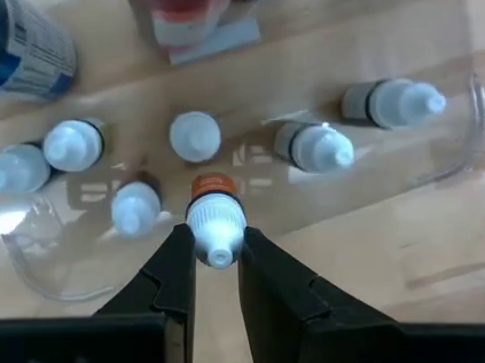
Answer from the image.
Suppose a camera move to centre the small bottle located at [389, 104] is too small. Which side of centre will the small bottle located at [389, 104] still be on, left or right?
right
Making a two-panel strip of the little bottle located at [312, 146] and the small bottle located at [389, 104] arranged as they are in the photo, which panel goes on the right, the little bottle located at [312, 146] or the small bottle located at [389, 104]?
the small bottle
